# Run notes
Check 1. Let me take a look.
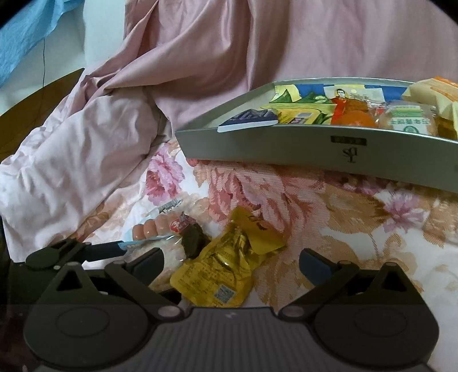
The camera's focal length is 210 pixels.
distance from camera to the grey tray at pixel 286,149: 14.5 cm.
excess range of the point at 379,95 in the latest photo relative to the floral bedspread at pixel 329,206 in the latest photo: 2.6 cm.
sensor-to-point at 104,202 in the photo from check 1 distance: 31.5 cm.
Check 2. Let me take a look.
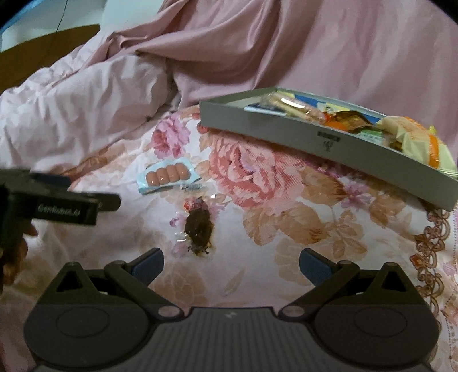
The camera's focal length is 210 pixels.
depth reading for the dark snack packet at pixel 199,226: 22.1 cm.
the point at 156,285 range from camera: 16.8 cm.
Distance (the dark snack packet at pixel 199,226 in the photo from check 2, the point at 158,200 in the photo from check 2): 7.9 cm.
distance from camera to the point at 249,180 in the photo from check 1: 21.1 cm.
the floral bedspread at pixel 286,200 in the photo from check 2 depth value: 24.5 cm.
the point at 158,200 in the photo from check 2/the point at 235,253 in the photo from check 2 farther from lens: The point at 158,200 in the photo from check 2.
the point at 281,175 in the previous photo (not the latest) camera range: 18.4 cm.
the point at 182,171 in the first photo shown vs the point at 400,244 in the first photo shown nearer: The point at 400,244 in the first photo shown.
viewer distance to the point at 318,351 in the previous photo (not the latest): 3.8 cm.
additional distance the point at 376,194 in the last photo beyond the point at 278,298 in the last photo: 3.1 cm.
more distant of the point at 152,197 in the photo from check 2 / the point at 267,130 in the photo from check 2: The point at 152,197 in the photo from check 2.
